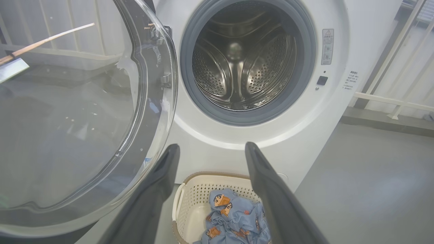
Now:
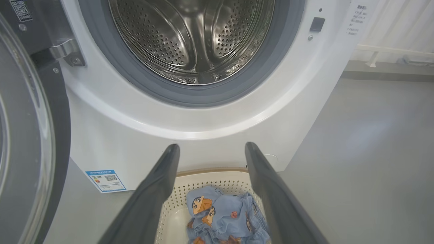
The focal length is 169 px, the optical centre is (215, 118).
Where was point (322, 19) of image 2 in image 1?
[326, 77]
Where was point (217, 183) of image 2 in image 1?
[235, 188]
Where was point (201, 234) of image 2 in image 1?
[217, 225]
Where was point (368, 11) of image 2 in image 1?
[359, 75]
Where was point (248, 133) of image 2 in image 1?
[266, 150]
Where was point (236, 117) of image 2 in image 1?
[258, 137]
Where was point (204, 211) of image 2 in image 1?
[223, 205]
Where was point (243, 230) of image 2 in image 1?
[252, 225]
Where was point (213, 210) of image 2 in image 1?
[230, 205]
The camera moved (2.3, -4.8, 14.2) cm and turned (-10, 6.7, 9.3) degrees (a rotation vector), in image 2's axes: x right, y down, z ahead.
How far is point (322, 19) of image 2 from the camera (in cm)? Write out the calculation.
Same point in image 1: (326, 77)
Lens distortion: too large to triangulate
Estimated depth: about 27.3 cm
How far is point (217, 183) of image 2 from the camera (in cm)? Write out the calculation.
Same point in image 1: (235, 188)
Lens distortion: small
Without the rotation = (235, 188) rotated by (10, -6.7, -9.3) degrees = (223, 153)
Parallax in y = 153 - 183 = -30 px
Pixels from centre = 153 - 118 = 35 px
Depth = (focal length * move down - pixels from centre * move ahead) / parallax = (169 * (-4.8) - 35 * 14.2) / (-30) = (-811.2 - 497) / (-30) = -1308.2 / (-30) = 43.6 cm
